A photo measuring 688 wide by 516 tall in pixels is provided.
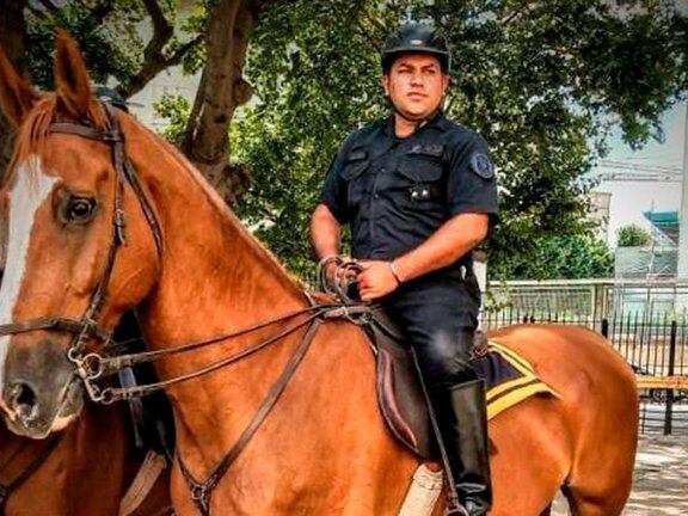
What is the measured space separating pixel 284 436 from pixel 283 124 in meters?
15.3

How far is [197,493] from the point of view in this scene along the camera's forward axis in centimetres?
296

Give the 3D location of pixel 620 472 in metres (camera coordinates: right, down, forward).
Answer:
(1.55, 1.20, 4.85)

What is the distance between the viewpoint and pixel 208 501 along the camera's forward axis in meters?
2.95

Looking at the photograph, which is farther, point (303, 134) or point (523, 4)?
point (303, 134)

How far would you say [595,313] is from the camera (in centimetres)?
2801

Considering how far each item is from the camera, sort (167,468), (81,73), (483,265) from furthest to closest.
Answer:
(483,265)
(167,468)
(81,73)

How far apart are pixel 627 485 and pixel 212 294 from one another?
3.06 metres

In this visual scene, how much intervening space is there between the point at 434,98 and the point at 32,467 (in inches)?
95.5

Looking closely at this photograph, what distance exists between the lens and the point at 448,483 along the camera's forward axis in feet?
10.9

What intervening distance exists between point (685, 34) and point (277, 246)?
10421mm

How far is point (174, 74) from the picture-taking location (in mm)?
26210

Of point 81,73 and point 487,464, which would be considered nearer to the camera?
point 81,73

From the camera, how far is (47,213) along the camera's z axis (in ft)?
8.24

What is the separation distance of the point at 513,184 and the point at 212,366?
14.4m

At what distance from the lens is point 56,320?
2.47 metres

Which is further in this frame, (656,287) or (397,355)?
(656,287)

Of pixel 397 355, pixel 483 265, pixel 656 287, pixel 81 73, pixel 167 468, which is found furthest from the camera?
pixel 656 287

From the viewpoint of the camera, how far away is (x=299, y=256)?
19966 mm

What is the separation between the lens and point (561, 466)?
424 cm

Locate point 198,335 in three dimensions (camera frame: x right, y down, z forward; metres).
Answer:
(-0.49, 0.26, 2.97)

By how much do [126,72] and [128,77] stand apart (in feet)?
0.36

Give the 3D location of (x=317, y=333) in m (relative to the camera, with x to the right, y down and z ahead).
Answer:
(-0.10, 0.28, 3.20)
